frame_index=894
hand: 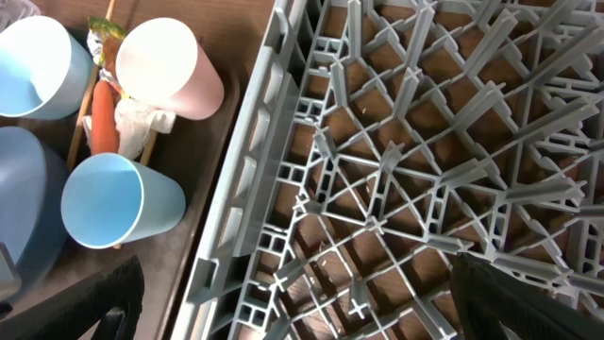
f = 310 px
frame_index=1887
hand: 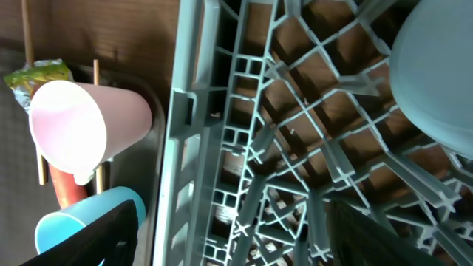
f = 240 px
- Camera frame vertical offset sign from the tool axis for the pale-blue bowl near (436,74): up
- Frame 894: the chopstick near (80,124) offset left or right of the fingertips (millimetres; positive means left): 251
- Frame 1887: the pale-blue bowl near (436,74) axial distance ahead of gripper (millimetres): 58
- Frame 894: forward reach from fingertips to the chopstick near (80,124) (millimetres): 262
